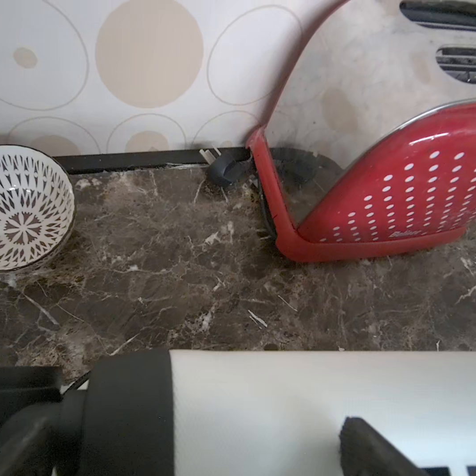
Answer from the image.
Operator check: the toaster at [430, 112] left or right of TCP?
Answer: Right for the toaster at [430, 112].
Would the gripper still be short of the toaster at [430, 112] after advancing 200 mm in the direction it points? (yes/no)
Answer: No.
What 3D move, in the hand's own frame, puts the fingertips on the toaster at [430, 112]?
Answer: It's 165 mm to the right, 84 mm up and 171 mm forward.
